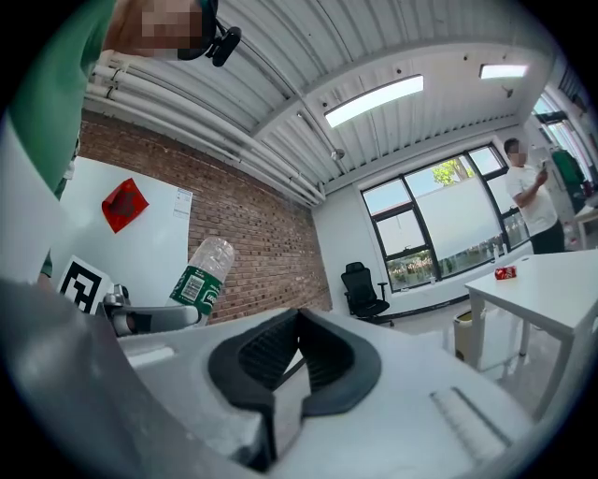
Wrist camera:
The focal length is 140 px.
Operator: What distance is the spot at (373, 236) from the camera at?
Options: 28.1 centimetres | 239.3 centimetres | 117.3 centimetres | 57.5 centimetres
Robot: 239.3 centimetres
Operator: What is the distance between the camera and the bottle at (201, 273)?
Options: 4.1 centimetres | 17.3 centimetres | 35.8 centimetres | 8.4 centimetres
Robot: 17.3 centimetres
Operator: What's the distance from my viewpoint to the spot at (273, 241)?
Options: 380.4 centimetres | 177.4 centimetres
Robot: 177.4 centimetres
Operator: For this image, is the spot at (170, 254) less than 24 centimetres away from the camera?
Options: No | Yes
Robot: No
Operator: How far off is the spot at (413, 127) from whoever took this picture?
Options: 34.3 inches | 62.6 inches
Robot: 62.6 inches
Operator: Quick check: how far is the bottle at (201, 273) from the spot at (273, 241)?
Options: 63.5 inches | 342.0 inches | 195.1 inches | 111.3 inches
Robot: 63.5 inches
